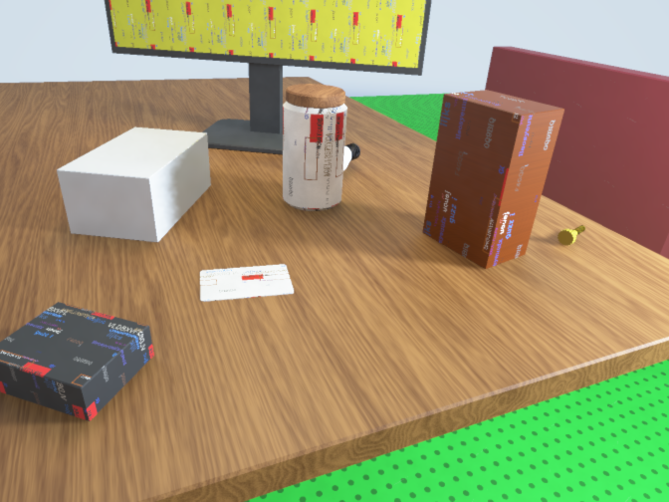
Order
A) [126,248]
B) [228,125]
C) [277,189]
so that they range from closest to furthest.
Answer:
1. [126,248]
2. [277,189]
3. [228,125]

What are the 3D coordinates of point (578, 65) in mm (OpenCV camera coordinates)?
(792, -602, 1608)

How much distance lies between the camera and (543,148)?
490 millimetres

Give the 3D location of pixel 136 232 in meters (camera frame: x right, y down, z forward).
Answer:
(-0.216, -0.020, 0.536)

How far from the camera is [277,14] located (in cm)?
80.0

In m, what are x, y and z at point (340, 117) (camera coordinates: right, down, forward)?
(0.007, -0.159, 0.587)

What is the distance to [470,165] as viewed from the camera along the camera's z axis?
1.673 ft

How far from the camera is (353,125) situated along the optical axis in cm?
102.6

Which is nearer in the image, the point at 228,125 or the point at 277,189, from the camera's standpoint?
the point at 277,189

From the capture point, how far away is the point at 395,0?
76.9cm

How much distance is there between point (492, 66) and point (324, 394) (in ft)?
6.32

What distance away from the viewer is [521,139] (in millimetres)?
463

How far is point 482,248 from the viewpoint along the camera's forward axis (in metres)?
0.52

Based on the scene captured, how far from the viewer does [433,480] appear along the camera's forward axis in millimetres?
1233

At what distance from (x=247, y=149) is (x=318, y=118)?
289 mm

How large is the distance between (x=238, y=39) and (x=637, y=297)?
69.6 centimetres

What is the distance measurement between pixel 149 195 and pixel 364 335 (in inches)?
10.66

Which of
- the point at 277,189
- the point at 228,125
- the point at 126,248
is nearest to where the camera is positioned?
the point at 126,248

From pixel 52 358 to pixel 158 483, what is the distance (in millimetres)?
116

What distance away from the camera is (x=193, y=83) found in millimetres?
1327

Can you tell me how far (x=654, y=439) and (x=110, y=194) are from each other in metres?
1.54
